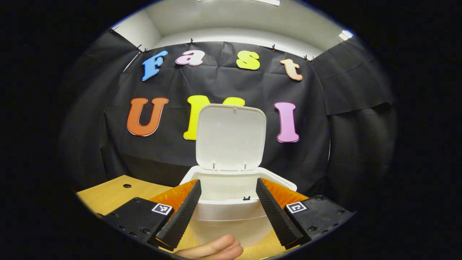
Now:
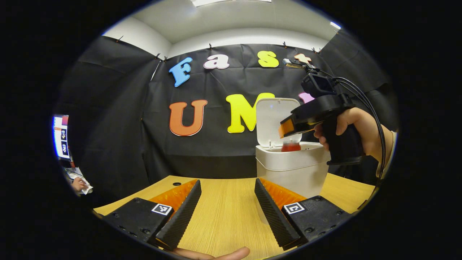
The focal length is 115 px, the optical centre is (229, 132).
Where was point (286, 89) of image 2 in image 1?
[261, 96]
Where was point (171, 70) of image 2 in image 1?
[144, 62]
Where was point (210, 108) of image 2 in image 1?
[170, 108]
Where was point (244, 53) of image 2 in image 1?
[223, 51]
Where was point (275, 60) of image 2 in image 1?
[257, 62]
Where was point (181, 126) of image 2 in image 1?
[137, 124]
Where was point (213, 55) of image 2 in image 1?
[189, 51]
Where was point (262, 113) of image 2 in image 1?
[207, 124]
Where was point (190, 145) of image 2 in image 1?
[143, 146]
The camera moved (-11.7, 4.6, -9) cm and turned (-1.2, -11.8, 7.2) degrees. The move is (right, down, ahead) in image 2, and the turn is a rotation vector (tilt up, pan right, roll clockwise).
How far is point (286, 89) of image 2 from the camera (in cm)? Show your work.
In image 1: (261, 96)
Lens distortion: too large to triangulate
Depth: about 73.0 cm
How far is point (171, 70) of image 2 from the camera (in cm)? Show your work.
In image 1: (144, 62)
Lens distortion: too large to triangulate
Depth: about 76.1 cm
